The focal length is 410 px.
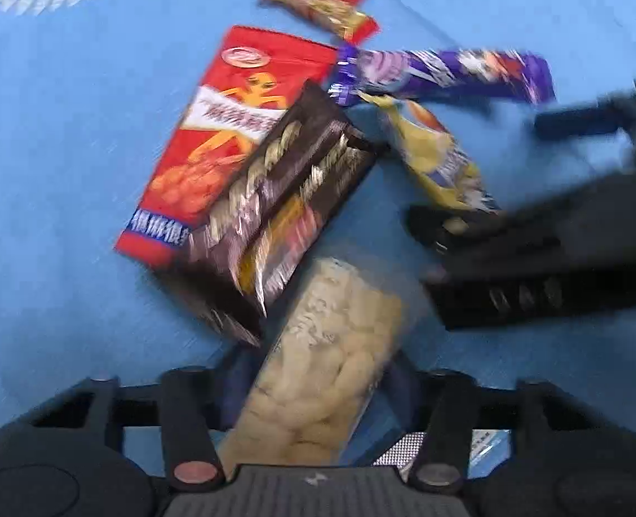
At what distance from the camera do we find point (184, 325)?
0.525 feet

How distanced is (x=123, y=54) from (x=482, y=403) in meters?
0.240

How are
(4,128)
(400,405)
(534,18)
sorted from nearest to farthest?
(400,405), (4,128), (534,18)

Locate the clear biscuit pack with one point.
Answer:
(324, 370)

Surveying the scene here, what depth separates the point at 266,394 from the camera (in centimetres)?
12.3

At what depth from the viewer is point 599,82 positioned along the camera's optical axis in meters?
0.212

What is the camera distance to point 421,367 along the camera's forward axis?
160 millimetres

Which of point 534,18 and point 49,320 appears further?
point 534,18

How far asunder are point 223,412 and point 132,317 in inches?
3.27

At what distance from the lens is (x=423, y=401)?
0.312ft

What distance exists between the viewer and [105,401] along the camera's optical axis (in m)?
0.080

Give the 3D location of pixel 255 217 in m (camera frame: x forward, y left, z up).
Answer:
(0.149, 0.023, 0.015)

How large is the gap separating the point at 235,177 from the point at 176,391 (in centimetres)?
9.0

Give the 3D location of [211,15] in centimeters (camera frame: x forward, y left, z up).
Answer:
(20.7, 6.3, 14.3)

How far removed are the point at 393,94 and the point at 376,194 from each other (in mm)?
56

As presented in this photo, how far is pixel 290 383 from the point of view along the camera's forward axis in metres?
0.125

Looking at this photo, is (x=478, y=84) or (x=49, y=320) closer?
(x=49, y=320)

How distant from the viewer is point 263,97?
187mm
